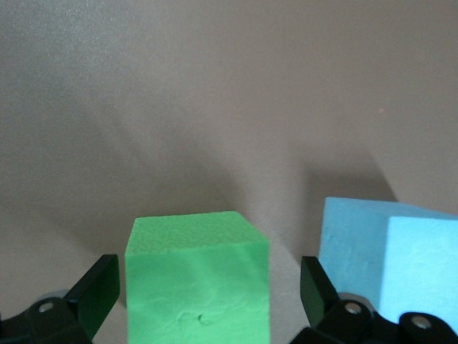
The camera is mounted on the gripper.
alignment move for the green block?
Answer: Left by 0.002 m, up by 0.022 m.
Give me the range from the camera to the green block.
Answer: ~0.121 m.
